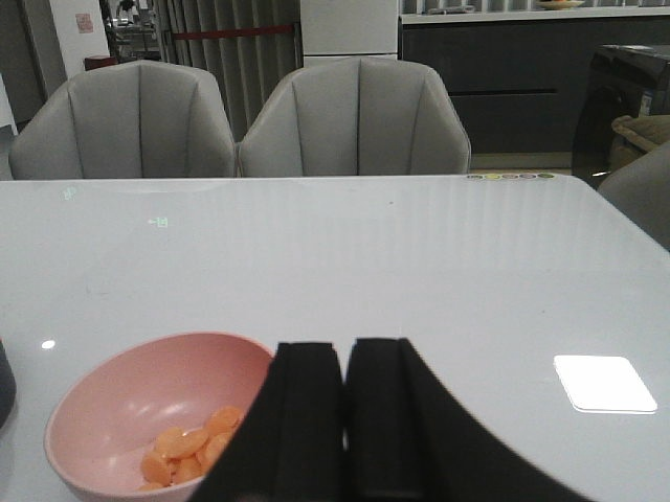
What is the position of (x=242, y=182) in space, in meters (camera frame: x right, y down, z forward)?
(-0.150, -0.095, 0.864)

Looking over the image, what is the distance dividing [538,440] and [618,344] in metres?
0.143

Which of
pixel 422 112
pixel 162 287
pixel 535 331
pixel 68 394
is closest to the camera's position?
pixel 68 394

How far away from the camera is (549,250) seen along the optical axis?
0.590 m

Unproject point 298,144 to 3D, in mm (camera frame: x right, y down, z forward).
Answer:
(-73, -208, 1135)

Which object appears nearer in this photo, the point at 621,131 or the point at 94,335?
the point at 94,335

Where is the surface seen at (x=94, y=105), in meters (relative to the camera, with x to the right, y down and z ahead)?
(-0.530, -0.299, 1.161)

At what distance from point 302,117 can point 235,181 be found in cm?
32.4

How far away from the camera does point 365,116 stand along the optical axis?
1137 mm

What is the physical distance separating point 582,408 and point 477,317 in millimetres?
125

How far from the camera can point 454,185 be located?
0.804 meters

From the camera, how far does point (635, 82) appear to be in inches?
65.38

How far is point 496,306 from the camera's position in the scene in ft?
1.599

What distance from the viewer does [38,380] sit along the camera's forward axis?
411 millimetres

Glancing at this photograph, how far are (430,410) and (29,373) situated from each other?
0.432 meters

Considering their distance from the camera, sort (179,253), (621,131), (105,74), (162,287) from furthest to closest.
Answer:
(621,131)
(105,74)
(179,253)
(162,287)

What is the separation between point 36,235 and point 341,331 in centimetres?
46.8

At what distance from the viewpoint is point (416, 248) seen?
0.610 metres

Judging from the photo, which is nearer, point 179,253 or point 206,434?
point 206,434

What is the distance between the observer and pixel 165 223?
71.2 centimetres

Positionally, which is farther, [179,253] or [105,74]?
[105,74]

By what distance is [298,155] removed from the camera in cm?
113.7
